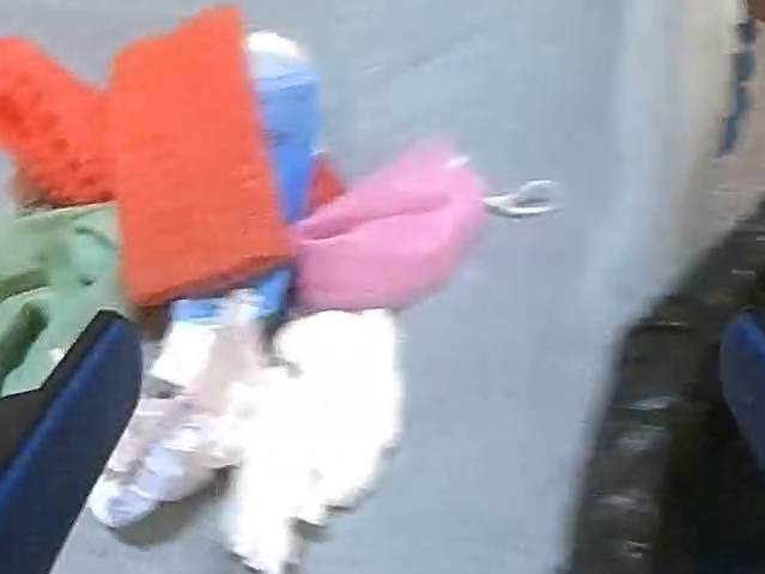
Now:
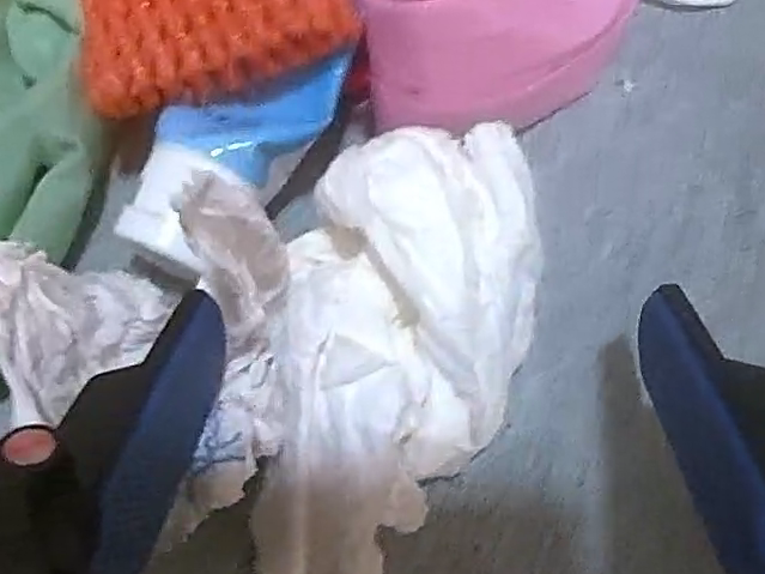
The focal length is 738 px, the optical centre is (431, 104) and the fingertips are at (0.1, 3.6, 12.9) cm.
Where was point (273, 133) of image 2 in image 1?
[245, 315]
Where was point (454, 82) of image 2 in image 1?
[352, 283]
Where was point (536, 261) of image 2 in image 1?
[401, 389]
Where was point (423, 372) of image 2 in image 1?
[332, 446]
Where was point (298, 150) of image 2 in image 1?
[261, 323]
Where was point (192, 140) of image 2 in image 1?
[194, 320]
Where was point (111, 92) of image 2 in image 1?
[142, 291]
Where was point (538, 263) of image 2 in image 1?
[402, 390]
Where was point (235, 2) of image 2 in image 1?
[215, 236]
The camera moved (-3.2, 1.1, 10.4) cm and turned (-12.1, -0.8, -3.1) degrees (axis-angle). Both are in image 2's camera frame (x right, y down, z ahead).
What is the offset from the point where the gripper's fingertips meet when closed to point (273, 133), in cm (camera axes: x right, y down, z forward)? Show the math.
In image 1: (245, 315)
Lens distortion: too large to triangulate
Depth ≈ 15.3 cm
Right of the camera = (x - centre x) * depth / focal length = (273 - 431) * 15.3 / 738 = -3.3 cm
Down from the camera = (y - centre y) * depth / focal length = (133 - 104) * 15.3 / 738 = 0.6 cm
From the fingertips = (right, down, depth) - fingertips = (-3.3, 0.6, 15.3) - (0.1, 3.6, 12.9) = (-3.4, -3.0, 2.4) cm
Would the fingertips close on that exact spot? no
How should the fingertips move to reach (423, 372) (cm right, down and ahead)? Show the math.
In image 1: (332, 446)
Lens distortion: too large to triangulate
Depth ≈ 11.8 cm
Right of the camera ≈ -0.1 cm
Down from the camera ≈ 4.5 cm
From the fingertips = (right, down, depth) - fingertips = (-0.1, 4.5, 11.8) - (0.1, 3.6, 12.9) = (-0.2, 0.9, -1.1) cm
Would the fingertips close on that exact spot? yes
